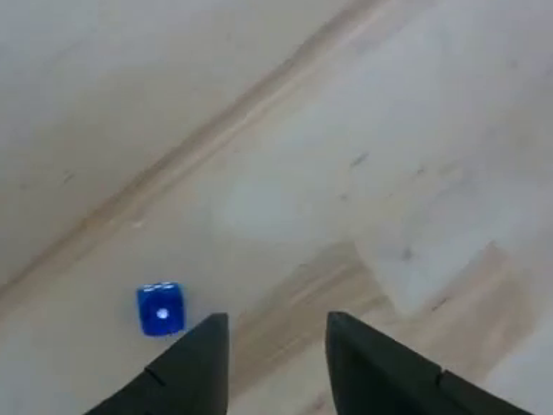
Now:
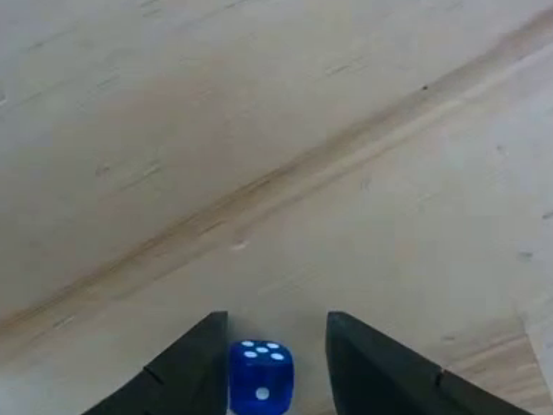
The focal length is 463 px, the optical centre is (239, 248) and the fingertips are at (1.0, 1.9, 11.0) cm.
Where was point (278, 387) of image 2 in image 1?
[175, 308]
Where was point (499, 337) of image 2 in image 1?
[340, 259]
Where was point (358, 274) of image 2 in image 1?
[230, 228]
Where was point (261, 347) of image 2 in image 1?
[158, 285]
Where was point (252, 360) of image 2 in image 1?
[150, 292]
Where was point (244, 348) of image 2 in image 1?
[145, 288]
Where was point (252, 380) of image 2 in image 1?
[154, 304]
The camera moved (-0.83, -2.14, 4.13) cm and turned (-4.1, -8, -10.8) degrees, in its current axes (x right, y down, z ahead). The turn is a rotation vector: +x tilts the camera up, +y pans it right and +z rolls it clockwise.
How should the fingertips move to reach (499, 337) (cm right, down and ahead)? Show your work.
Match in image 1: (340, 259)
Lens distortion: small
Corrected for the turn = (340, 259) rotated by (4.1, 8, 10.8) degrees = (409, 252)
Parallax in x = 409 − 499 = -90 px
Pixels from centre = 409 − 239 = 170 px
Depth = (focal length × move right − pixels from centre × move ahead) ÷ parallax = (463 × (-0.83) − 170 × 4.13) ÷ (-90) = (-384.29 − 702.1) ÷ (-90) = -1086.39 ÷ (-90) = 12.1 cm
Right of the camera = (x − centre x) × depth ÷ focal length = (499 − 239) × 12.1 ÷ 463 = 6.8 cm
Down from the camera = (y − centre y) × depth ÷ focal length = (337 − 248) × 12.1 ÷ 463 = 2.3 cm
From the fingertips = (right, down, depth) − fingertips = (6.8, 2.3, 12.1) − (1.0, 1.9, 11.0) = (5.8, 0.4, 1.1) cm
Between the fingers? no
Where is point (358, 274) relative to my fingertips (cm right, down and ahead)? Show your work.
Match in image 1: (230, 228)
Lens distortion: small
Corrected for the turn = (230, 228) rotated by (4.1, 8, 10.8) degrees = (302, 199)
Parallax in y = 199 − 274 = -75 px
Pixels from centre = 199 − 248 = -49 px
Depth = (focal length × move down − pixels from centre × move ahead) ÷ parallax = (463 × (-2.14) − (-49) × 4.13) ÷ (-75) = (-990.82 − (-202.37)) ÷ (-75) = -788.45 ÷ (-75) = 10.5 cm
Right of the camera = (x − centre x) × depth ÷ focal length = (358 − 239) × 10.5 ÷ 463 = 2.7 cm
Down from the camera = (y − centre y) × depth ÷ focal length = (274 − 248) × 10.5 ÷ 463 = 0.6 cm
From the fingertips = (right, down, depth) − fingertips = (2.7, 0.6, 10.5) − (1.0, 1.9, 11.0) = (1.7, -1.3, -0.5) cm
Between the fingers? maybe
